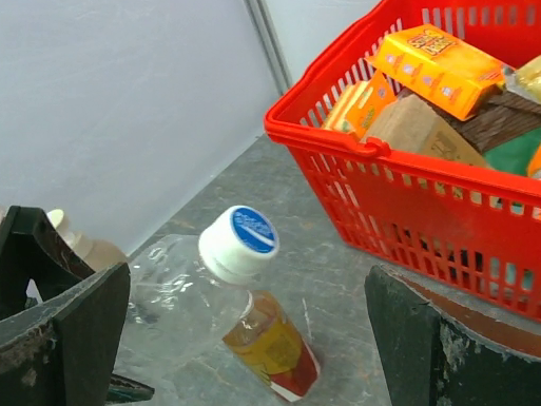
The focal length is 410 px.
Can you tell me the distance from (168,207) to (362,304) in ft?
1.617

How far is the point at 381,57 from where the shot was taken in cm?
52.0

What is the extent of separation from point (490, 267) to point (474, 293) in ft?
0.236

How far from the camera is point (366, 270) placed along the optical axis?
56.6 centimetres

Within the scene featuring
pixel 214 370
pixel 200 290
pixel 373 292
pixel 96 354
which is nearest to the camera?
pixel 96 354

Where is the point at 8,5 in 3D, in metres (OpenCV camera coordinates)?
(-0.375, -0.283, 0.585)

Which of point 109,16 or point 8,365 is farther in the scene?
point 109,16

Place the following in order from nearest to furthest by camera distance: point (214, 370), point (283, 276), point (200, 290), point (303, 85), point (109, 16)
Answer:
point (200, 290) < point (303, 85) < point (214, 370) < point (283, 276) < point (109, 16)

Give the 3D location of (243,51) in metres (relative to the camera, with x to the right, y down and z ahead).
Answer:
(-0.058, -0.315, 0.872)

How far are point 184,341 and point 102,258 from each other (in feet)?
1.446

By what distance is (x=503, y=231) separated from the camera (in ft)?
1.181

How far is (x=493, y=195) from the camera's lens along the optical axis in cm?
31.6

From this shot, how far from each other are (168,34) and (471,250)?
0.622 metres

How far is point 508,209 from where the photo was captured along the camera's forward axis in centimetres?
33.4

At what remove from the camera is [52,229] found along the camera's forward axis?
239 millimetres

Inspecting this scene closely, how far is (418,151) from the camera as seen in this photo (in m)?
0.428

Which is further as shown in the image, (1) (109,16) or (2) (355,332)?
(1) (109,16)

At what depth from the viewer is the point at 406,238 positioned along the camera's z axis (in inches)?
18.87

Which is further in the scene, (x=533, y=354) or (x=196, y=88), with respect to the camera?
(x=196, y=88)

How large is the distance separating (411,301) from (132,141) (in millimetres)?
741

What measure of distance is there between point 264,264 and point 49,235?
0.456 feet

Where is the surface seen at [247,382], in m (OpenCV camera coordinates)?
(-0.029, 0.227, 0.510)

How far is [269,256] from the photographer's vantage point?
0.582 ft
